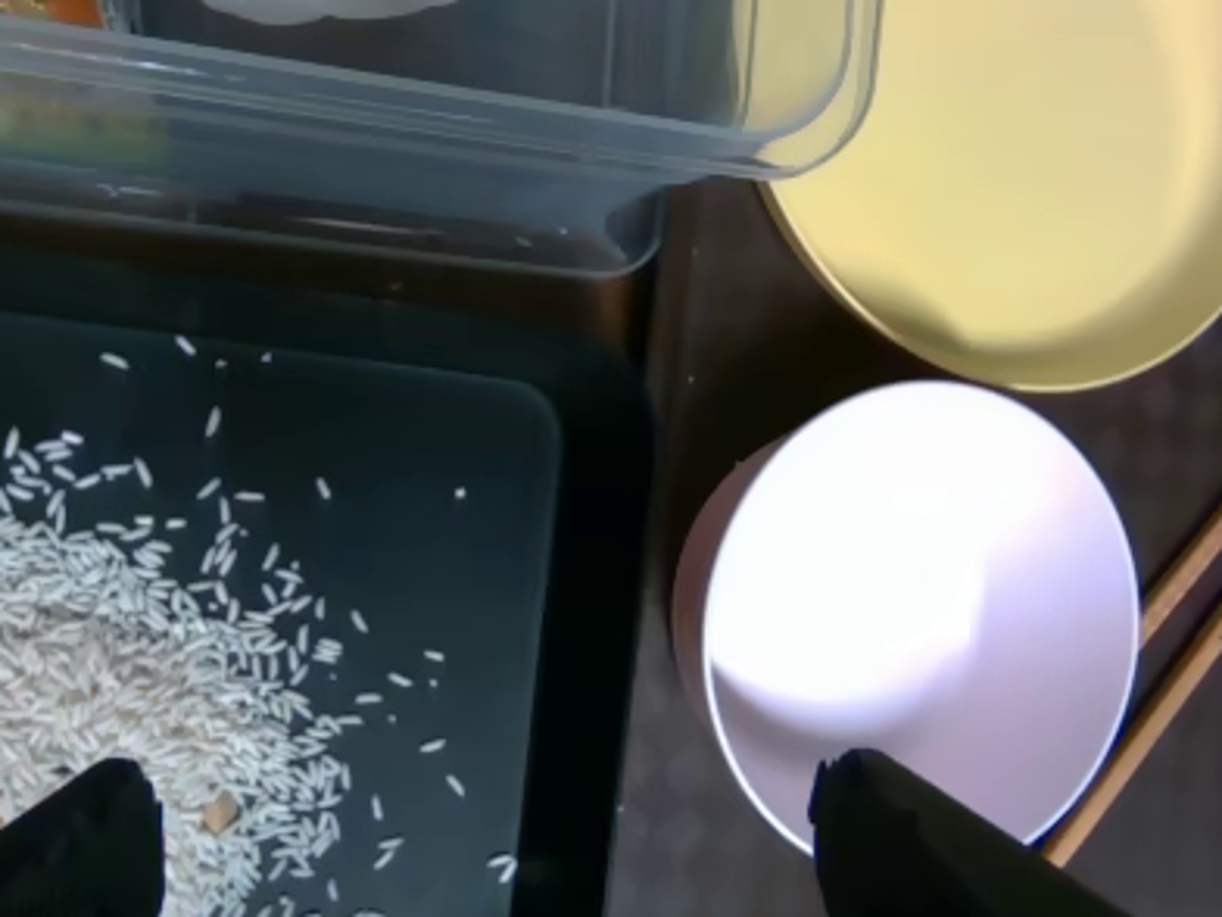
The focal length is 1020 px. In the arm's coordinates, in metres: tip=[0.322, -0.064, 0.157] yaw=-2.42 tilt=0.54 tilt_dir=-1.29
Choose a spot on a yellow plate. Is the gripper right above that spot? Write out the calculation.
Yellow plate: at (1036, 216)
Spot straight below the gripper: (311, 601)
Offset right in the image ≈ 0.212 m
Offset up in the image ≈ 0.111 m
Image right, in the arm's axes = (cos(yaw), sin(yaw)) = (cos(-2.42), sin(-2.42)) = (-0.751, -0.661)
Image up, in the arm's axes = (-sin(yaw), cos(yaw)) = (0.661, -0.751)
Move = offset right × image right + offset up × image up = 0.212 × (-0.751, -0.661) + 0.111 × (0.661, -0.751) = (-0.086, -0.223) m
Goal = tip + move = (0.322, -0.064) + (-0.086, -0.223) = (0.236, -0.287) m
Length of the move = √((-0.086)² + (-0.223)²) = 0.239 m
Lined up (within 0.02 m)? 0.239 ≥ 0.02, so no
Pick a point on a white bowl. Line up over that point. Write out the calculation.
White bowl: at (902, 591)
Spot straight below the gripper: (311, 601)
Offset right in the image ≈ 0.164 m
Offset up in the image ≈ 0.001 m
Image right, in the arm's axes = (cos(yaw), sin(yaw)) = (cos(-2.42), sin(-2.42)) = (-0.751, -0.661)
Image up, in the arm's axes = (-sin(yaw), cos(yaw)) = (0.661, -0.751)
Move = offset right × image right + offset up × image up = 0.164 × (-0.751, -0.661) + 0.001 × (0.661, -0.751) = (-0.123, -0.109) m
Goal = tip + move = (0.322, -0.064) + (-0.123, -0.109) = (0.199, -0.173) m
Length of the move = √((-0.123)² + (-0.109)²) = 0.164 m
Lined up to begin with (within 0.02 m)? 0.164 ≥ 0.02, so no
